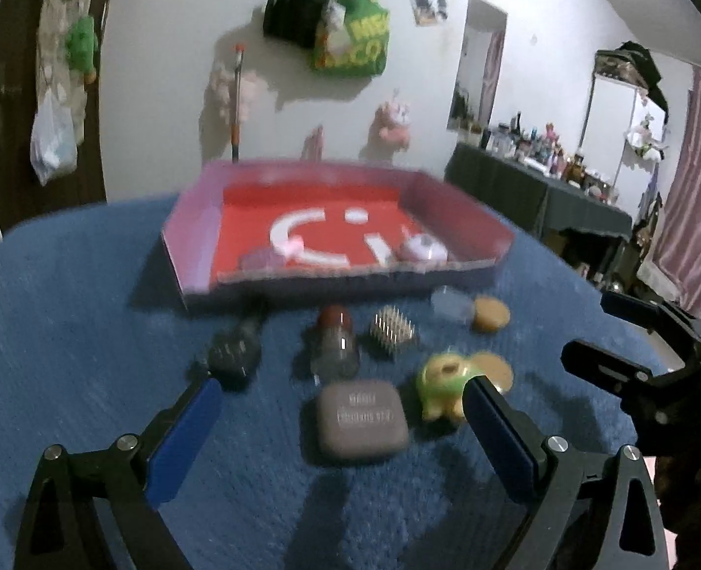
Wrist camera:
Q: the camera and the white round gadget near (x=421, y=250) more than 20 inches apart?
A: no
Q: in the picture how much farther away the pink nail-polish bottle near (x=264, y=258) is than the dark watch near (x=234, y=349)
I need it in inches.
A: How much farther the pink nail-polish bottle near (x=264, y=258) is than the dark watch near (x=234, y=349) from the camera: 3.1 inches.
Q: What's the extra depth of the spiky block near (x=392, y=329) beyond the grey case near (x=361, y=424)? I need it in inches.
A: The range offset of the spiky block near (x=392, y=329) beyond the grey case near (x=361, y=424) is 2.3 inches.
Q: From where the camera stands, is the red floor near (x=248, y=223) or the red-capped bottle near (x=336, y=342) closer?
A: Depth-wise, of the red floor near (x=248, y=223) and the red-capped bottle near (x=336, y=342), the nearer is the red-capped bottle.
